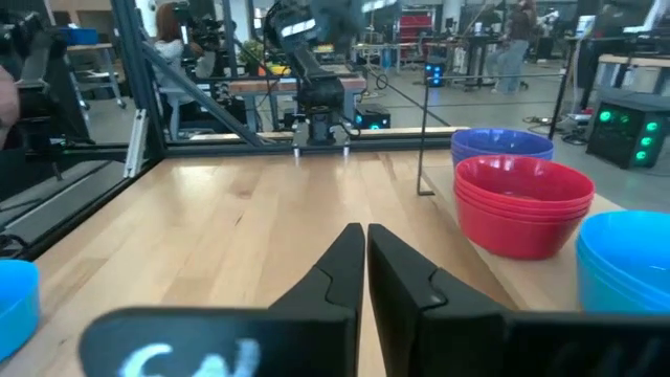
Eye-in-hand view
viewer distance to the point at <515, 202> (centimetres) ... 31
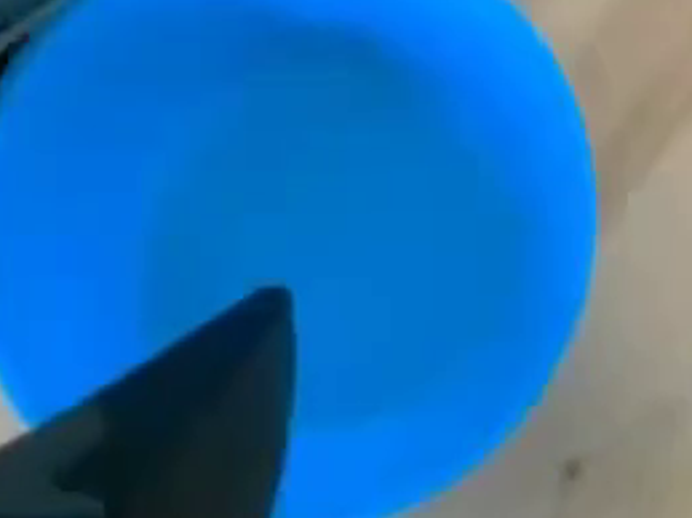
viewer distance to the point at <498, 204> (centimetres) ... 20
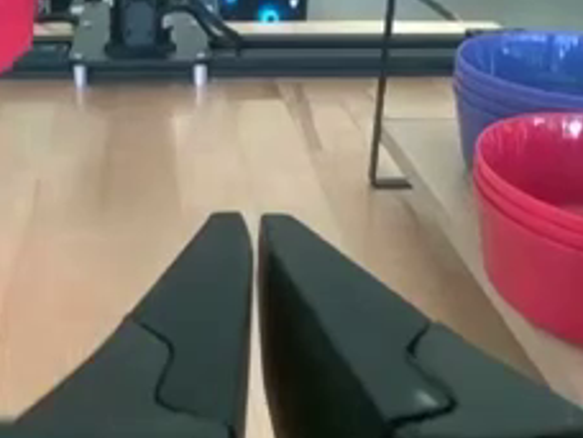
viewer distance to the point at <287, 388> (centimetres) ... 9
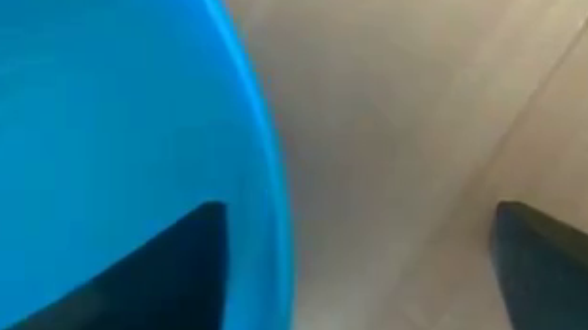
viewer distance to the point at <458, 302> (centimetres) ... 15
